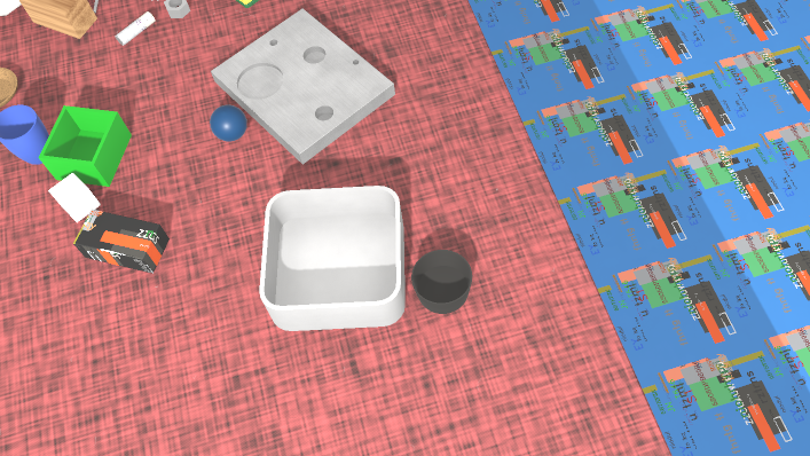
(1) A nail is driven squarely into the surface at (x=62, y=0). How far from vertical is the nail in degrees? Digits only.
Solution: 0
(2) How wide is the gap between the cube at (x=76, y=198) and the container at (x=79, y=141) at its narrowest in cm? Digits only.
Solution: 0.6
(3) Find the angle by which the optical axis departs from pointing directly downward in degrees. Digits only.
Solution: 30
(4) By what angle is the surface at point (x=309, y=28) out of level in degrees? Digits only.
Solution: 0
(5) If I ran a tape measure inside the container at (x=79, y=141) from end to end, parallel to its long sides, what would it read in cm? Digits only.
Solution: 6.2
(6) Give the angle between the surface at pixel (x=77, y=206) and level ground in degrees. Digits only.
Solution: 89
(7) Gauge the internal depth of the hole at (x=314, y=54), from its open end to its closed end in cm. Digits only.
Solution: 0.9
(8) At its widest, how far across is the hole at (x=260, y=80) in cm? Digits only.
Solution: 5.3
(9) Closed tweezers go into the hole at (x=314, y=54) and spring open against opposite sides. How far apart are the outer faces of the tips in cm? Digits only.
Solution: 2.6
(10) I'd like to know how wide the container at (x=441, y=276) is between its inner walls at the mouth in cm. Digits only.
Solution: 5.6
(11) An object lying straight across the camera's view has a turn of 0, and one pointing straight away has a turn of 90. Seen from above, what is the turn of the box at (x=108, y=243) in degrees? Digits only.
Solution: 16
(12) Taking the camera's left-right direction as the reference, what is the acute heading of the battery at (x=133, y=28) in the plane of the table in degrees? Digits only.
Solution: 48
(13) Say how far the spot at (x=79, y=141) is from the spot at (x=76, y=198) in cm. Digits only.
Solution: 10.1
